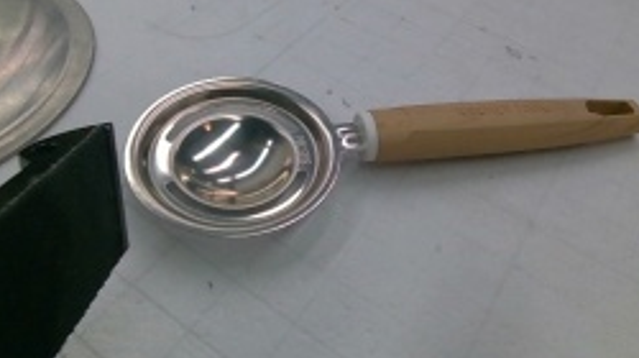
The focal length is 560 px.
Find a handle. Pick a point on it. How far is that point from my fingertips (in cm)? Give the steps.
Where the fingertips would meet: at (377, 154), depth ≈ 11.4 cm
Handle: at (489, 126), depth ≈ 20.8 cm
Forward = object depth - fingertip depth = 20.8 - 11.4 = 9.4 cm
Right of the fingertips ≈ 5.0 cm
Down from the fingertips ≈ -0.4 cm
Straight-line distance = √(forward² + right² + down²) = √(9.4² + 5.0² + (-0.4)²) = 10.7 cm
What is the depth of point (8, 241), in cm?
6.5
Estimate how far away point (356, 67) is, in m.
0.250
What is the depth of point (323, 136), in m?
0.205
